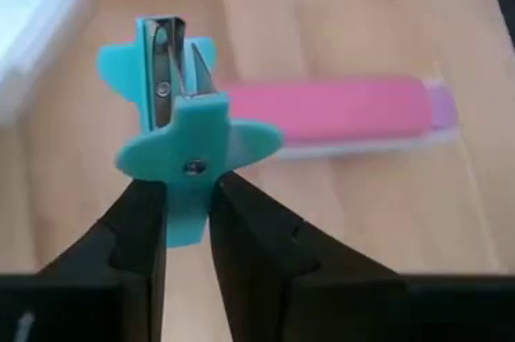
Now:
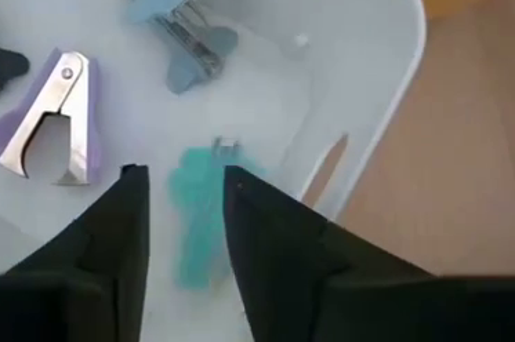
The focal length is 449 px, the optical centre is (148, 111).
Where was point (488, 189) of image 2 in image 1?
hidden
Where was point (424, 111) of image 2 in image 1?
[162, 7]
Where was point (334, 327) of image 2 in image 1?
on the gripper
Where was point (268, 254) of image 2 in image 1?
on the gripper
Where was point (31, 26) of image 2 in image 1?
out of view
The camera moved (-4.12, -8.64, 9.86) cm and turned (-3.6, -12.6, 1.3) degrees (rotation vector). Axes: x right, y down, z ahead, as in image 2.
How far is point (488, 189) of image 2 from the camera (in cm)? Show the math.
In image 1: hidden, so can't triangulate
Estimated depth ≈ 17.1 cm
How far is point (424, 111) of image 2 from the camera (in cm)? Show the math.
In image 1: (162, 7)
Lens distortion: small
With the camera's turn undone = (162, 7) rotated by (3.6, 12.6, -1.3) degrees = (261, -29)
Parallax in x = 261 - 424 = -163 px
Pixels from centre = 261 - 148 = 113 px
Depth = (focal length × move right - pixels from centre × move ahead) / parallax = (449 × (-4.12) - 113 × 9.86) / (-163) = (-1849.88 - 1114.18) / (-163) = -2964.06 / (-163) = 18.2 cm
